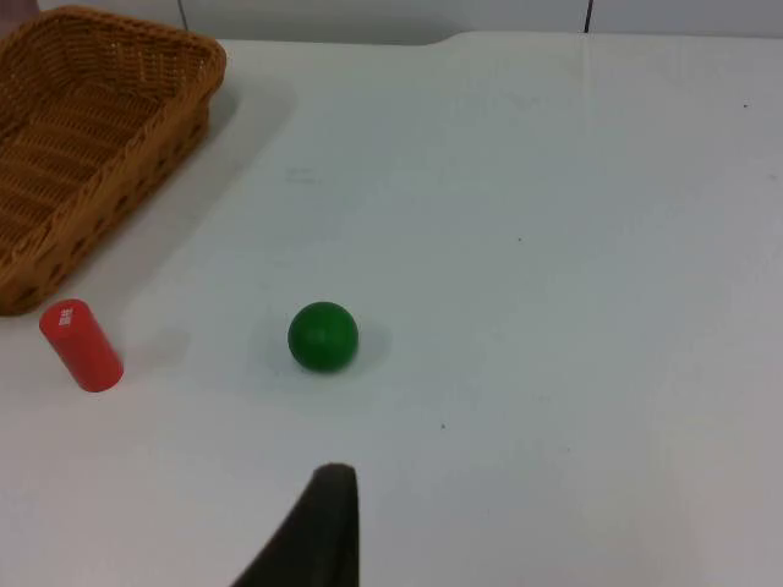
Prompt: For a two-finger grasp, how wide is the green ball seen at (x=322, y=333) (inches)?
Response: 1.7 in

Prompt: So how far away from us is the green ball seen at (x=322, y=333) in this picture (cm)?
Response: 45.7 cm

